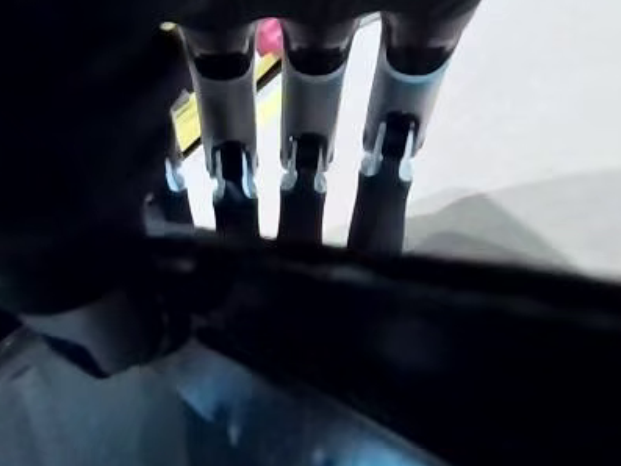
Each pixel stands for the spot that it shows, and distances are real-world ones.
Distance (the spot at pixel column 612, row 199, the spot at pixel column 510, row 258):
2.5 centimeters.
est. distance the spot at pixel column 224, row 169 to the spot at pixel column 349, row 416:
7.3 centimeters.
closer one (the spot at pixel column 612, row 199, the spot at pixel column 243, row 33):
The spot at pixel column 243, row 33.
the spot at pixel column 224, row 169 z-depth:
13.4 centimeters.
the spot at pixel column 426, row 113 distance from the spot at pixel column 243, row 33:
5.4 centimeters.
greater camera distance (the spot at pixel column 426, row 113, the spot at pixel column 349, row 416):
The spot at pixel column 426, row 113.
